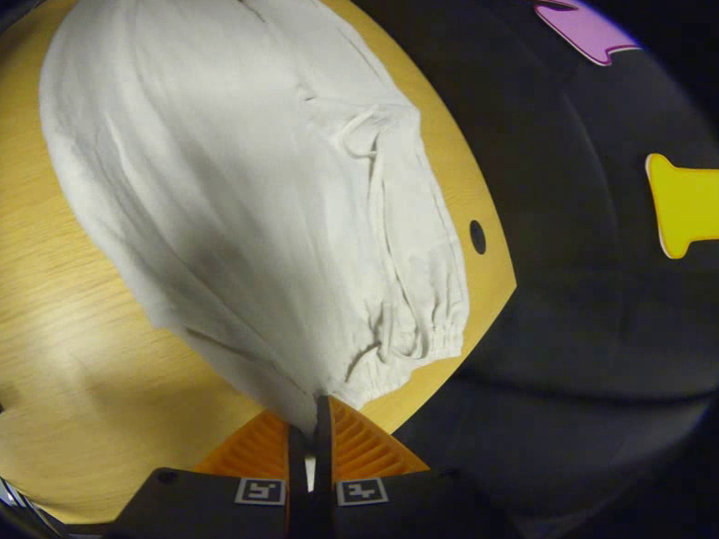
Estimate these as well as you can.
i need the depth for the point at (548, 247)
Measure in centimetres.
About 41.3 centimetres

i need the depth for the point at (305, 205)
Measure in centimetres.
About 20.3 centimetres

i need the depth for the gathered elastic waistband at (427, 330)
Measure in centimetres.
About 25.8 centimetres

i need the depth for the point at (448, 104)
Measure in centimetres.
About 44.3 centimetres

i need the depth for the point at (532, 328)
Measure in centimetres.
About 45.4 centimetres

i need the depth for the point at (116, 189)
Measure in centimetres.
About 10.8 centimetres

